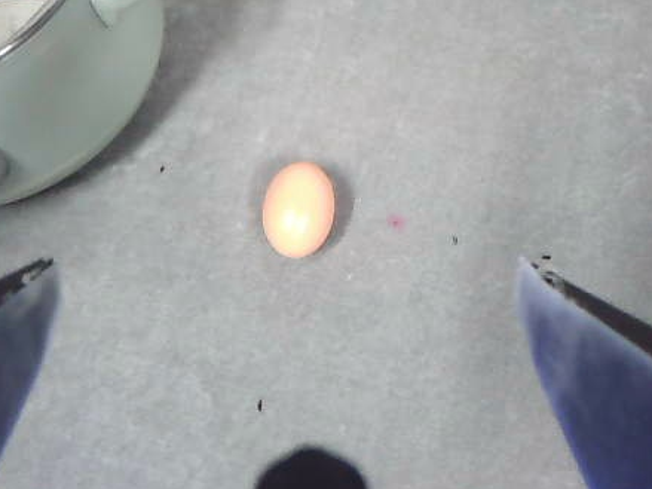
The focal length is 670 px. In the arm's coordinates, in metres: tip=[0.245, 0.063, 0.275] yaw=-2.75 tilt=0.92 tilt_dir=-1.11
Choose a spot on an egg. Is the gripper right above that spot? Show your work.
Egg: pixel (299, 208)
Going straight down, the gripper lands at: (338, 450)
Gap right in the image ≈ -0.019 m
Gap up in the image ≈ 0.121 m
Image right, in the arm's axes = (cos(yaw), sin(yaw)) = (cos(-2.75), sin(-2.75)) = (-0.924, -0.382)
Image up, in the arm's axes = (-sin(yaw), cos(yaw)) = (0.382, -0.924)
Move = gap right · image right + gap up · image up = -0.019 · (-0.924, -0.382) + 0.121 · (0.382, -0.924) = (0.064, -0.105) m
Target = tip + move = (0.245, 0.063) + (0.064, -0.105) = (0.309, -0.042) m
Distance to move = √(0.064² + (-0.105)²) = 0.123 m
Lined up (within 0.02 m)? 0.123 ≥ 0.02, so no
